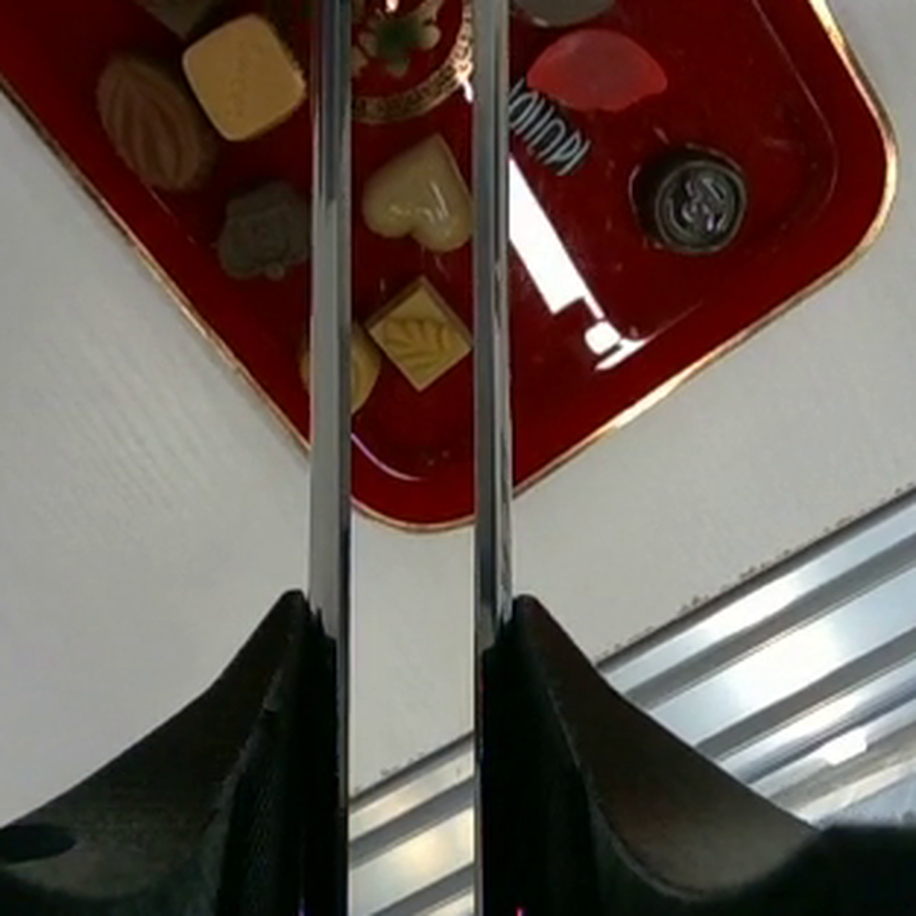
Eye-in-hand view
From this photo, how wide is the tan square at (417, 326)?
A: 23 mm B: 12 mm C: 42 mm
=> A: 23 mm
Compared to 14 mm, is the chocolate at (689, 194) wider?
A: No B: Yes
=> B: Yes
depth from camera for the tan square at (417, 326)
A: 140 mm B: 295 mm
=> B: 295 mm
The red tray is how far from the camera?
A: 579 mm B: 291 mm
=> B: 291 mm
